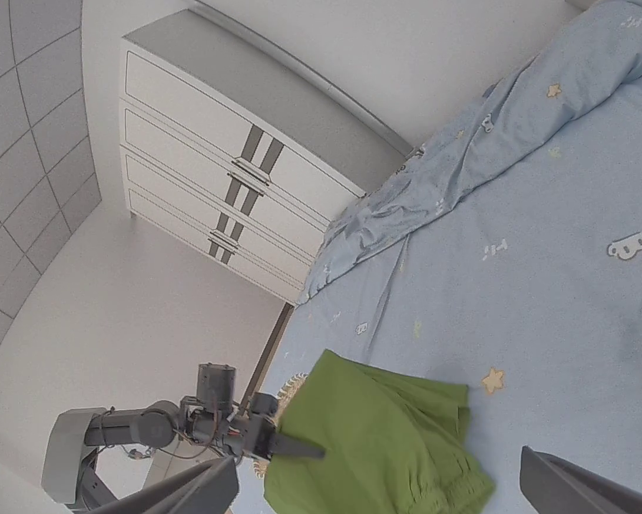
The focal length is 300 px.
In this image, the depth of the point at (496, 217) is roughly 52.3 cm.
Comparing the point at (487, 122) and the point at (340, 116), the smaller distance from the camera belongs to the point at (487, 122).
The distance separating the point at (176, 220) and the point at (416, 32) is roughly 209.4 cm.
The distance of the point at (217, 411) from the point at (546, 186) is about 63.5 cm.
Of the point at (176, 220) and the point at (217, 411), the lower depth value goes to the point at (217, 411).
